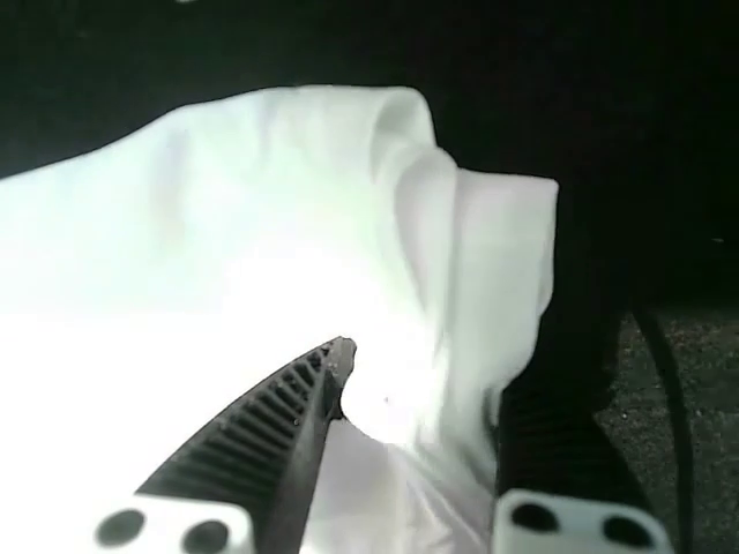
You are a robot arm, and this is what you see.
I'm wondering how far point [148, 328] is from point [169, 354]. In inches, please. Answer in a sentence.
The distance from point [169, 354] to point [148, 328] is 0.3 inches.
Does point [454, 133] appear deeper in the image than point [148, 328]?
no
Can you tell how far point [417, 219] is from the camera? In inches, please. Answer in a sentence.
The camera is separated from point [417, 219] by 4.6 inches.
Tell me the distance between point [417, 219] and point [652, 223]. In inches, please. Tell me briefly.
Straight-line distance, point [417, 219] to point [652, 223]: 1.9 inches.
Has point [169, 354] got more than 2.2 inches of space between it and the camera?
yes
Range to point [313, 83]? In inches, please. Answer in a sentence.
The camera is separated from point [313, 83] by 4.3 inches.
